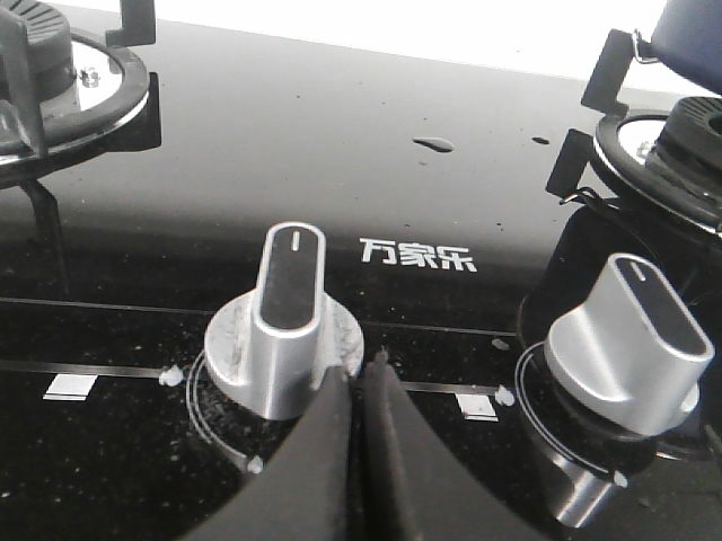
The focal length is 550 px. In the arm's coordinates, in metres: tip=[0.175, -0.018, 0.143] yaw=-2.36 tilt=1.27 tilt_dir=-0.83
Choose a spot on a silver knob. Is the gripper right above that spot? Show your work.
Silver knob: pixel (288, 327)
Going straight down, the gripper lands at: (334, 496)
Gap right in the image ≈ -0.017 m
Gap up in the image ≈ 0.017 m
Image right, in the arm's axes = (cos(yaw), sin(yaw)) = (cos(-2.36), sin(-2.36)) = (-0.710, -0.704)
Image up, in the arm's axes = (-sin(yaw), cos(yaw)) = (0.704, -0.710)
Move = gap right × image right + gap up × image up = -0.017 × (-0.710, -0.704) + 0.017 × (0.704, -0.710) = (0.024, 0.000) m
Goal = tip + move = (0.175, -0.018) + (0.024, 0.000) = (0.199, -0.018) m
Distance to move = √(0.024² + 0.000²) = 0.024 m
Lined up (within 0.02 m)? 0.024 ≥ 0.02, so no
